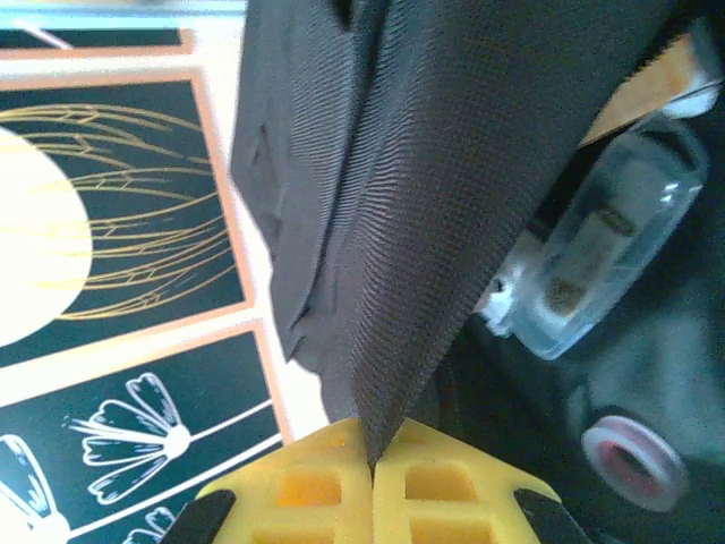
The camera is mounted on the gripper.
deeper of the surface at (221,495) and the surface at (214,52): surface at (214,52)
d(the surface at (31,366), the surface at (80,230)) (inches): 6.7
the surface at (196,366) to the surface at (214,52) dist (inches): 16.9
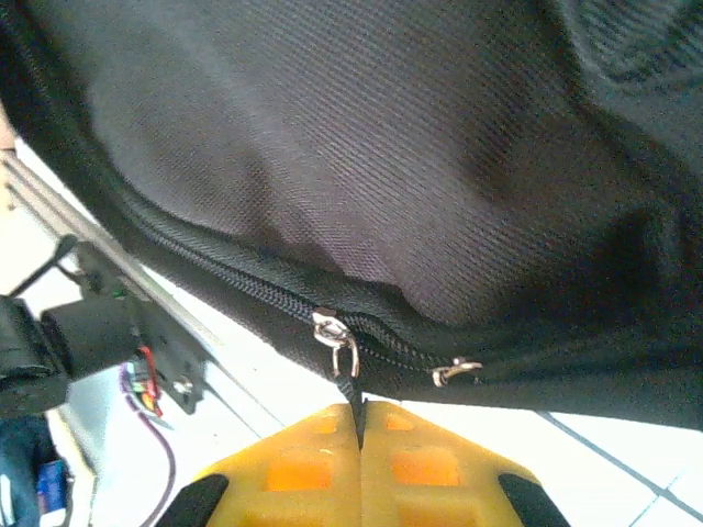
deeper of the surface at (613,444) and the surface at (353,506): surface at (613,444)
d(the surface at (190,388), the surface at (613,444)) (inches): 11.7
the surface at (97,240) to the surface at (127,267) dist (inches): 2.1
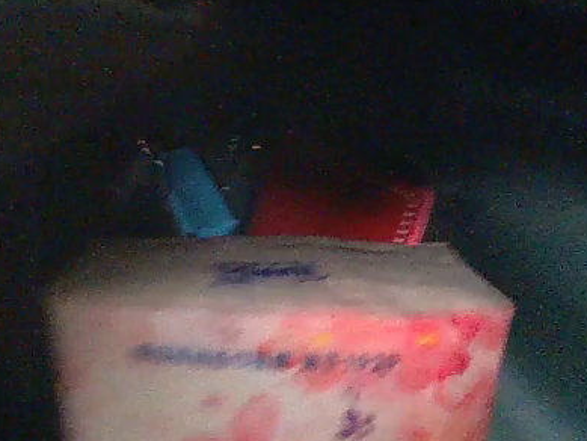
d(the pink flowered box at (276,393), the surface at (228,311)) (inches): 0.4
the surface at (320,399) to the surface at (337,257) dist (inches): 0.8
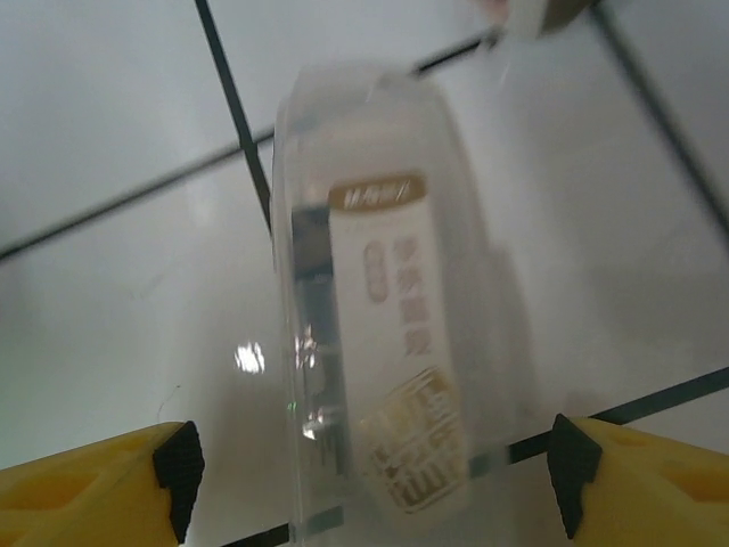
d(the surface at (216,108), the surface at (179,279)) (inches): 2.0
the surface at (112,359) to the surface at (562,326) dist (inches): 4.6
